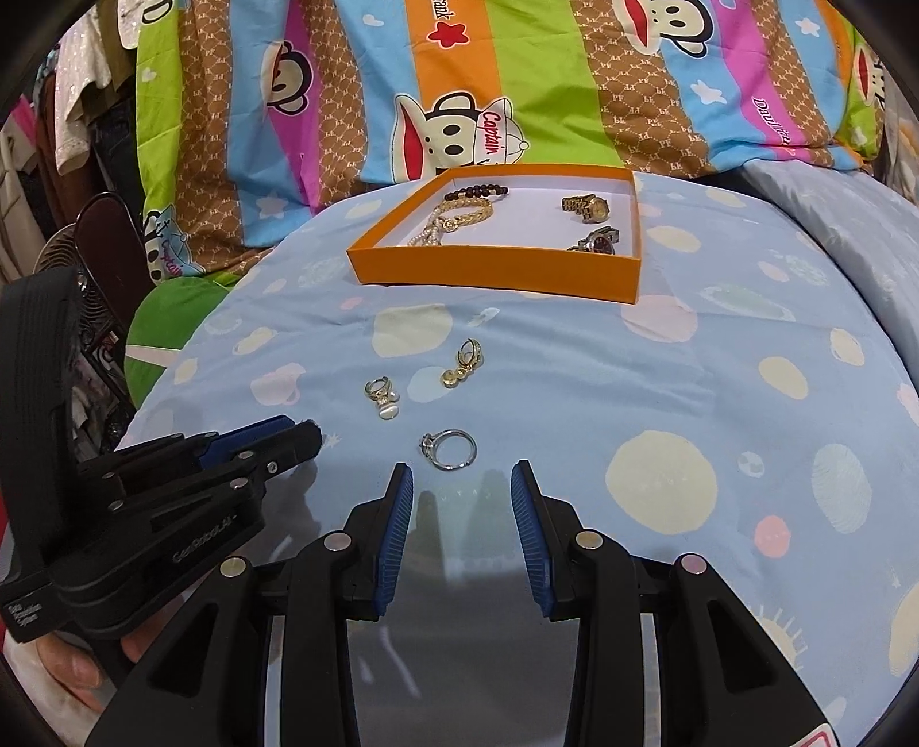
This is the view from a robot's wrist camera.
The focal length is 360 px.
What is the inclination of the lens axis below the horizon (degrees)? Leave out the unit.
46
